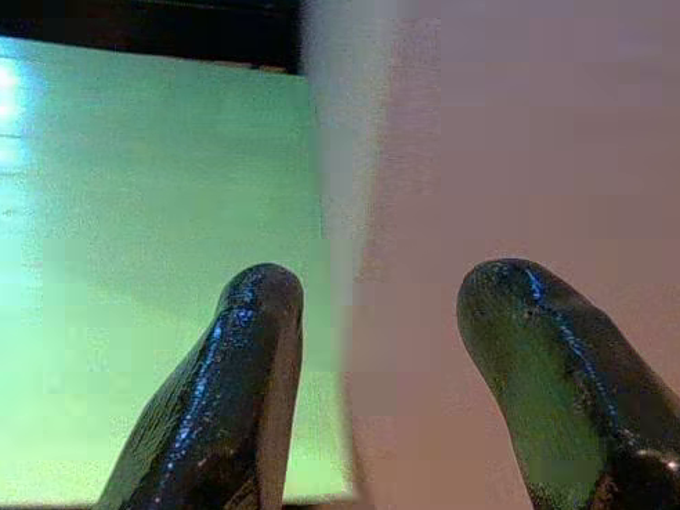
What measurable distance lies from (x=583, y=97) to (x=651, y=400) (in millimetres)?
191

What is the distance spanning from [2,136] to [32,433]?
353 mm

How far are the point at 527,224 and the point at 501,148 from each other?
1.68 inches

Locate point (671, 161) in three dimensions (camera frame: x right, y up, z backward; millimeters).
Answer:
(144, 41, -242)

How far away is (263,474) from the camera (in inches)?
2.53

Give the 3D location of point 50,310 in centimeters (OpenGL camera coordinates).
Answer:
(-17.7, -3.4, -34.8)

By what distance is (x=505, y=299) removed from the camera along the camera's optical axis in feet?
0.286

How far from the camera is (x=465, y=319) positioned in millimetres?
103

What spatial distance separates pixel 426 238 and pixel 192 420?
0.212 m

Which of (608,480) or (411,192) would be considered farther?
(411,192)

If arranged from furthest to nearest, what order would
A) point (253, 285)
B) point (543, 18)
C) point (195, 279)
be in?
1. point (195, 279)
2. point (543, 18)
3. point (253, 285)

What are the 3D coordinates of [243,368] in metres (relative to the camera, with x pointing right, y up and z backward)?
(-0.012, -0.014, -0.068)

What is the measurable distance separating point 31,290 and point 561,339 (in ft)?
1.198

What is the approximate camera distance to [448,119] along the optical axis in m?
0.230

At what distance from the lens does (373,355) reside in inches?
12.16

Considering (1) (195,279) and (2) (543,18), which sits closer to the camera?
(2) (543,18)

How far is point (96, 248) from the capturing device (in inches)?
15.94

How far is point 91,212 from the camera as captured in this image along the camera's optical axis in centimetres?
44.1

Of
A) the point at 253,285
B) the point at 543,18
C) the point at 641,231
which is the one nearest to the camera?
the point at 253,285

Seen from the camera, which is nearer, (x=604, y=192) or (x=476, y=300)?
(x=476, y=300)

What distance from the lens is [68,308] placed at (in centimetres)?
35.1

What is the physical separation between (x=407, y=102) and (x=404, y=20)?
3.2 cm

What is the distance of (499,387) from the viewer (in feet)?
0.298
